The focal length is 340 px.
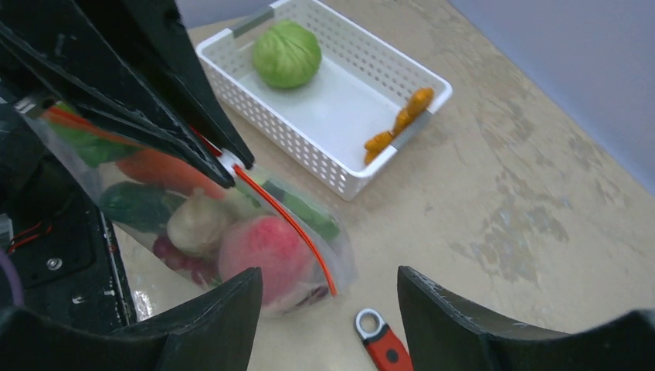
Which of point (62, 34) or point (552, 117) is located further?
point (552, 117)

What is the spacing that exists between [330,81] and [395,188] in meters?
0.214

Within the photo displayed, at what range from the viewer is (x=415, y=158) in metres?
0.494

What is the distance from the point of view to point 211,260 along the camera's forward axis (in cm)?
26.8

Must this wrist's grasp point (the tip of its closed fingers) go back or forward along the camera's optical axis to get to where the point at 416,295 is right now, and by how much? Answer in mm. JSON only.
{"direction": "back", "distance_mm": 34}

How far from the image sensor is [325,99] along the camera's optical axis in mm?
528

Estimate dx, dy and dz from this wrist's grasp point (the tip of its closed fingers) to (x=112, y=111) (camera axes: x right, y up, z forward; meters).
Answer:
(-0.096, 0.071, 0.001)

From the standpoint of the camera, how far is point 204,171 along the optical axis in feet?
0.557

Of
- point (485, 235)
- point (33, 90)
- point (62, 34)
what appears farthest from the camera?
point (485, 235)

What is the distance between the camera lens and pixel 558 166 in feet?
1.687

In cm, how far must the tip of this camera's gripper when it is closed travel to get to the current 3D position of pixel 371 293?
26.6

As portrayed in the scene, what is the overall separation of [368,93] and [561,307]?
0.400m

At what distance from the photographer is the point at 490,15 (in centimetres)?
65.4

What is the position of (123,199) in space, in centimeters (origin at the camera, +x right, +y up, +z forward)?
(-15.6, -0.7, 24.7)

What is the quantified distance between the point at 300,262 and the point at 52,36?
0.178 m

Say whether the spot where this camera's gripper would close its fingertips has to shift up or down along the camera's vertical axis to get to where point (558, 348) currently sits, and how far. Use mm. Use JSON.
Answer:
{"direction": "up", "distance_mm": 16}

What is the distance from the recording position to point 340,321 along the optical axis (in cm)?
37.4

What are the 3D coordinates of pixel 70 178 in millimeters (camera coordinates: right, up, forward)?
(-333, 15, 421)

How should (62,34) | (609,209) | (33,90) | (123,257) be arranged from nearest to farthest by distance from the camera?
(62,34), (33,90), (123,257), (609,209)

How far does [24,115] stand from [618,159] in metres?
0.710

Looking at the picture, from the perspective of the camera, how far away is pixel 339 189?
43.1cm

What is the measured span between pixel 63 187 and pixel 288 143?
0.890ft

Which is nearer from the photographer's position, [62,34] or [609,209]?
[62,34]

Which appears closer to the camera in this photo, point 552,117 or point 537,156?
point 537,156

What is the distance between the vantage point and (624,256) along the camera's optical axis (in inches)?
17.69

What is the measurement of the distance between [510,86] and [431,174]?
0.262 meters

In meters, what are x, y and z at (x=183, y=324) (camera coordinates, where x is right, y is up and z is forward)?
(-0.035, -0.031, 0.077)
